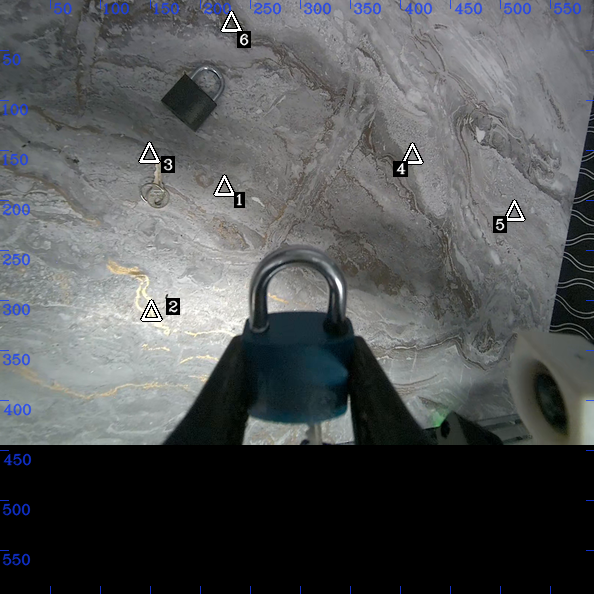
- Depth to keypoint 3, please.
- 20.1 centimetres.
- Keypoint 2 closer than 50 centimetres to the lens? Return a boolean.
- True
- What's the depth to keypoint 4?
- 30.2 centimetres.
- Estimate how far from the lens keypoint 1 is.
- 22.5 centimetres.
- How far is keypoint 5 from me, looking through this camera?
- 39.1 centimetres.
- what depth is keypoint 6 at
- 21.0 centimetres.
